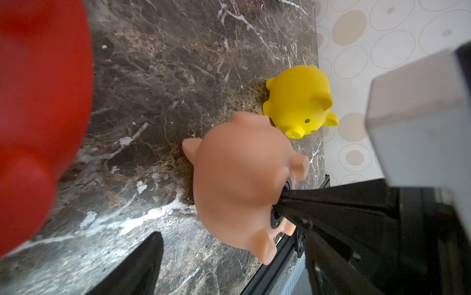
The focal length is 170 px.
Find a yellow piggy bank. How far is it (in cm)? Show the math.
Pixel: (298, 105)
Endpoints: (286, 70), (308, 133)
Span in pixels = sqrt((308 - 286)**2 + (133 - 70)**2) = 67 px
Actual span ~ 10.9 cm
Depth = focal length * actual span / span in pixels = 170 * 10.9 / 67 = 27.7 cm
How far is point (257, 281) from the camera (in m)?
0.28
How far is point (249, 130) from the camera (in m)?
0.14
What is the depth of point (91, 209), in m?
0.12
